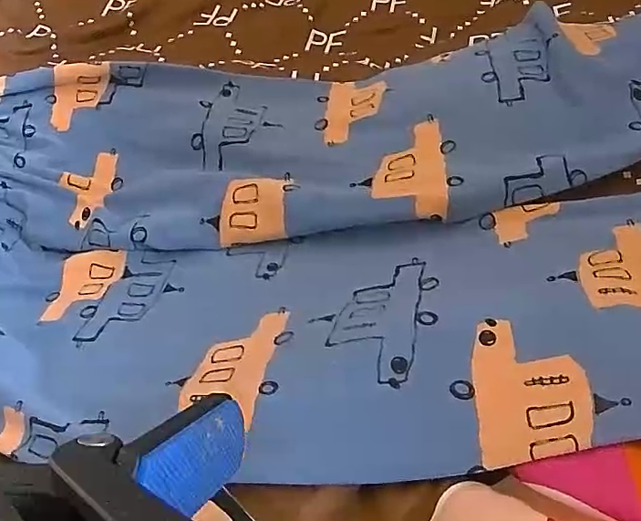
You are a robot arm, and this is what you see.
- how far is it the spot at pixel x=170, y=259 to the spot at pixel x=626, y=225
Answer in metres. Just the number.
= 0.257
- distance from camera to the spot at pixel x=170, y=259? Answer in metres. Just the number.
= 0.402
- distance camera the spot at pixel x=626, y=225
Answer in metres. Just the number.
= 0.314
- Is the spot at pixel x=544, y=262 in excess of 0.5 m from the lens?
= no
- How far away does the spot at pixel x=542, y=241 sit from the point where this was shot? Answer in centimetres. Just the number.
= 32.5
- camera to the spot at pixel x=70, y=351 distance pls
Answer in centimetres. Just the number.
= 34.1
